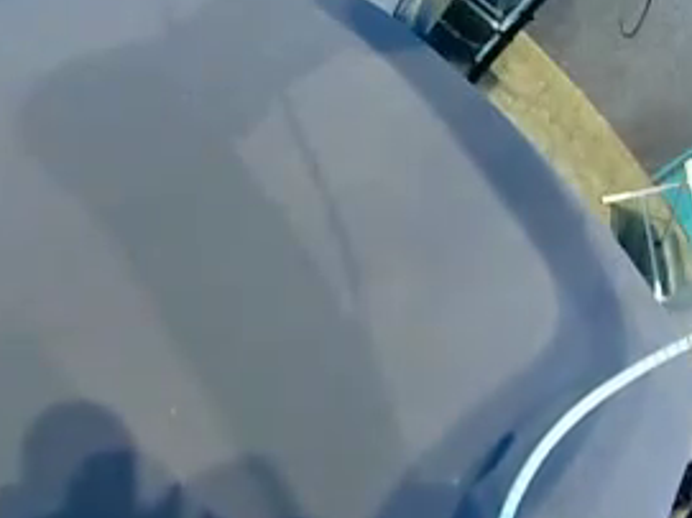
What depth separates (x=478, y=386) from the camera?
424 mm

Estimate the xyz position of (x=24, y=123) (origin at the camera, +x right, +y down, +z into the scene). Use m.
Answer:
(-0.236, -0.113, 0.353)

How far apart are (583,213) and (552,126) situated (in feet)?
5.257

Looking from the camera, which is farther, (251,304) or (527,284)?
(527,284)

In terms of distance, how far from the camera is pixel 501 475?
1.327ft

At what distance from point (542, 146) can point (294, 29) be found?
5.314ft

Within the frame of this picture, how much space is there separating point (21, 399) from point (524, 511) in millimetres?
398

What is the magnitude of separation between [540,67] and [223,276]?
7.236 feet

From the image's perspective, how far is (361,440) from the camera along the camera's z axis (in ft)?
1.195

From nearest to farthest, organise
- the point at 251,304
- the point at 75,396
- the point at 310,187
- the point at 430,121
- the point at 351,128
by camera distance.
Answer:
the point at 75,396 → the point at 251,304 → the point at 310,187 → the point at 351,128 → the point at 430,121

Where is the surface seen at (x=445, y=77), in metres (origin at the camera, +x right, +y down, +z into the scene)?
(0.118, -0.193, 0.559)

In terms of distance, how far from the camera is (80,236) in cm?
33.6

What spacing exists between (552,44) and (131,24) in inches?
88.58

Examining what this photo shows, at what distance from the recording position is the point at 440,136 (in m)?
0.515

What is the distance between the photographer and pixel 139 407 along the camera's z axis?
31.0 centimetres

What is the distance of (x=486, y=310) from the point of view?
1.494 ft

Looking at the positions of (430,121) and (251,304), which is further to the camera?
(430,121)

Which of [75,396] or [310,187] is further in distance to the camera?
[310,187]

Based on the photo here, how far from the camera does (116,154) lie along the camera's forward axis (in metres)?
0.372

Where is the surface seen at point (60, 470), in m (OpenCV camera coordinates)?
(-0.168, 0.128, 0.273)

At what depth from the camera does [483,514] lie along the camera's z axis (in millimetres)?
386

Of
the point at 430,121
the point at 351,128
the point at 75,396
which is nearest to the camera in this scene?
the point at 75,396

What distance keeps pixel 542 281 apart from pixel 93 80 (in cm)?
43.6
